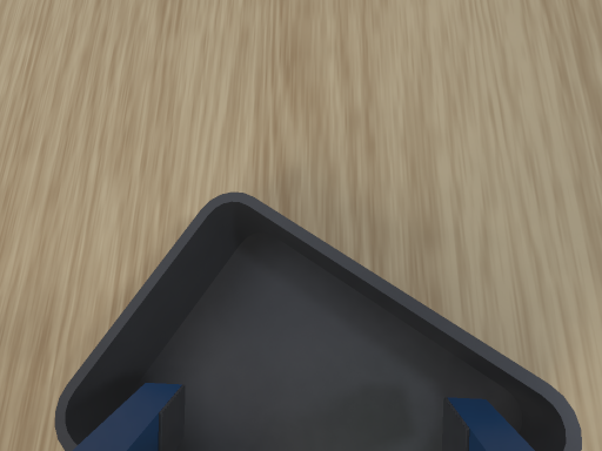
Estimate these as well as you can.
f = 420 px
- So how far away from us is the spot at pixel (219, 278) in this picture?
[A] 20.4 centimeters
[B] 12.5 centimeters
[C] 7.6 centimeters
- A
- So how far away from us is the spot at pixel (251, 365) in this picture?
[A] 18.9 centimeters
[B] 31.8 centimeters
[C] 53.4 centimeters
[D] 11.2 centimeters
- A
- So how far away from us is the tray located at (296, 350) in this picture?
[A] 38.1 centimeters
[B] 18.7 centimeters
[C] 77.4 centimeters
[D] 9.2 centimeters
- B
